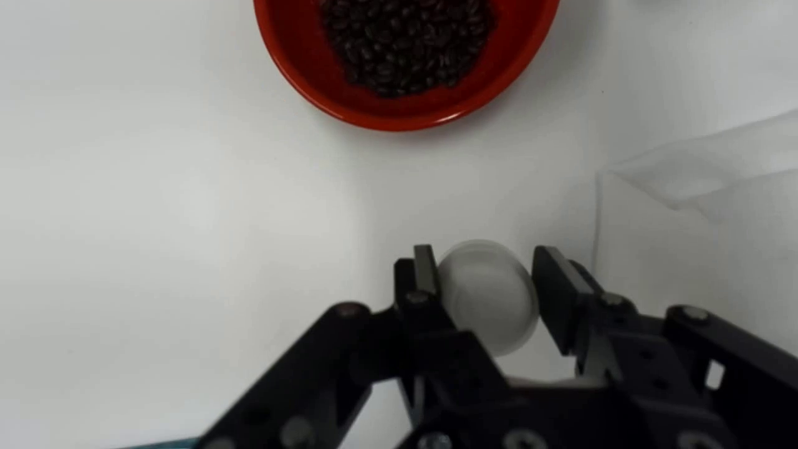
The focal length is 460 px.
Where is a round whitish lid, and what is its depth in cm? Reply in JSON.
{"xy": [489, 300], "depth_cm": 15.5}
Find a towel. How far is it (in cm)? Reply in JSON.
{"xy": [692, 249], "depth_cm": 23.4}
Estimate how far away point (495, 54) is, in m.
0.273
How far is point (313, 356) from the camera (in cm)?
10.2
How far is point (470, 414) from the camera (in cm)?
7.9
